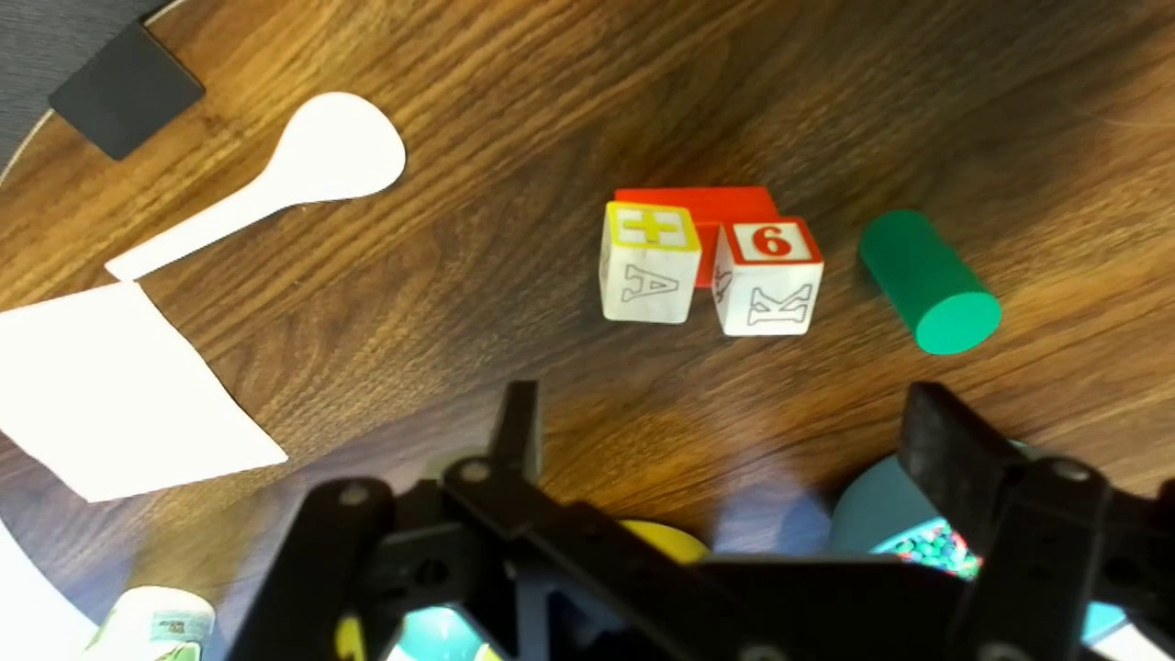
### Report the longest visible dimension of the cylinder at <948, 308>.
6.3 cm

